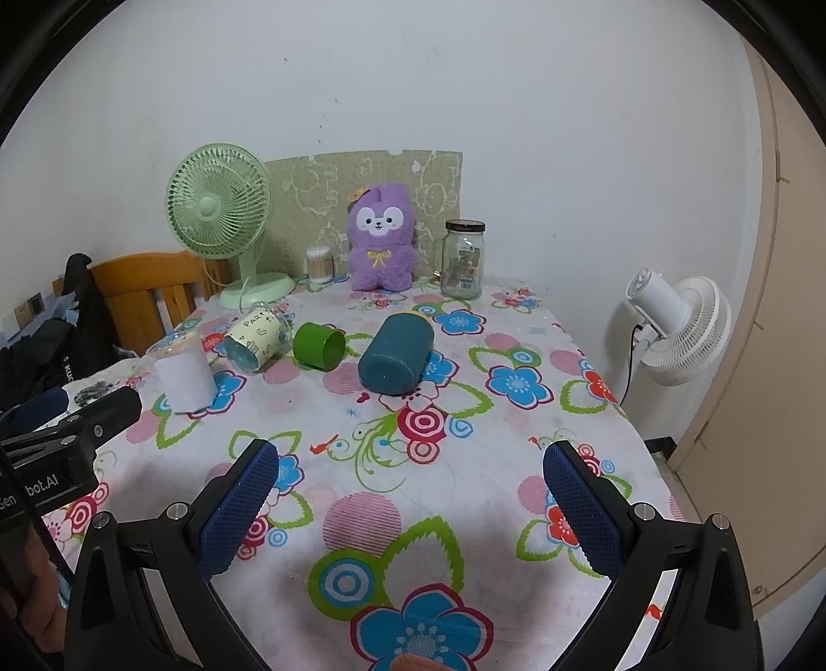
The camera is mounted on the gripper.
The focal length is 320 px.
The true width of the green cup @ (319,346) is 66mm.
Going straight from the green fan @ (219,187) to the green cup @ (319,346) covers 349mm.
